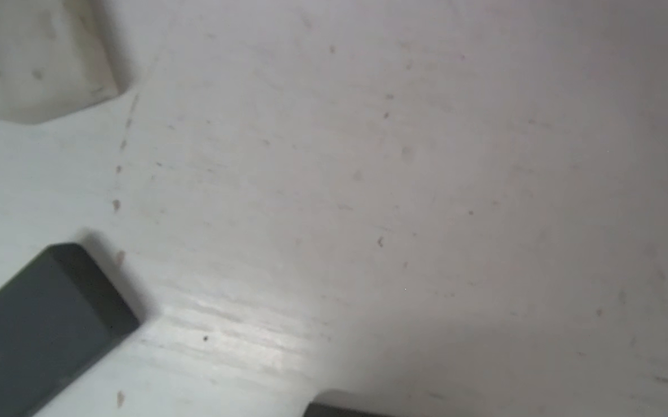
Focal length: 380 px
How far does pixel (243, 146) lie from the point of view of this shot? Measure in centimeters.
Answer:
9.4
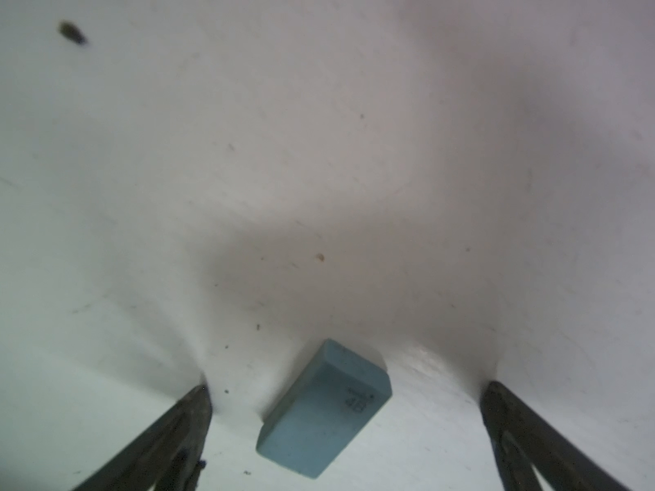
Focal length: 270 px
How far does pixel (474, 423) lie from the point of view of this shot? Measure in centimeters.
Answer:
9.4
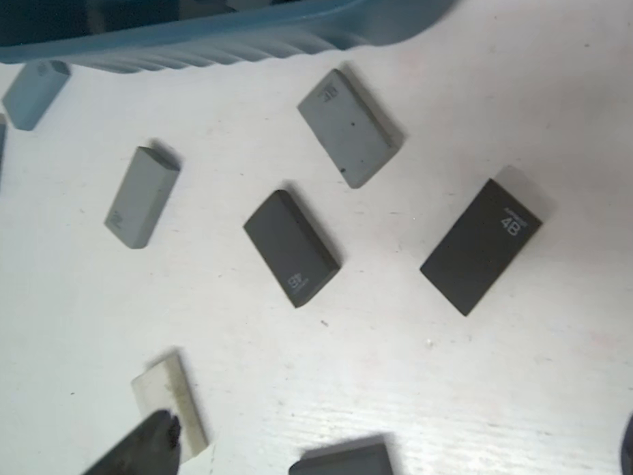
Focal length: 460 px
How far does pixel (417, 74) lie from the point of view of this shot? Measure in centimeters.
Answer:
18.7
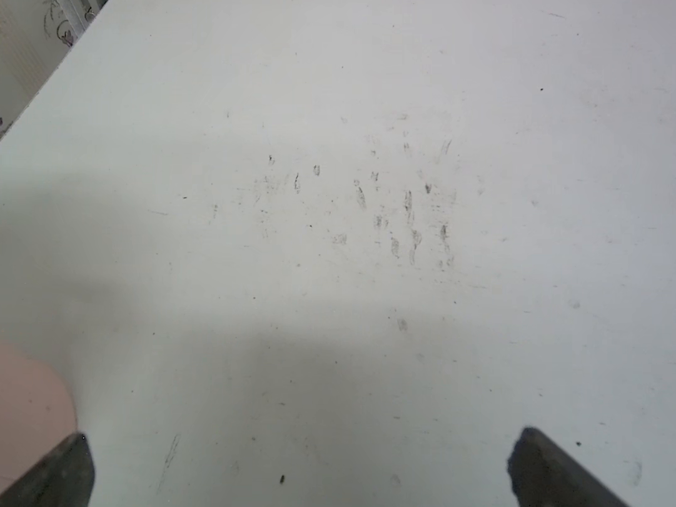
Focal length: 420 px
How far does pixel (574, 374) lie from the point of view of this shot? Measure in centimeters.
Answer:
18.3
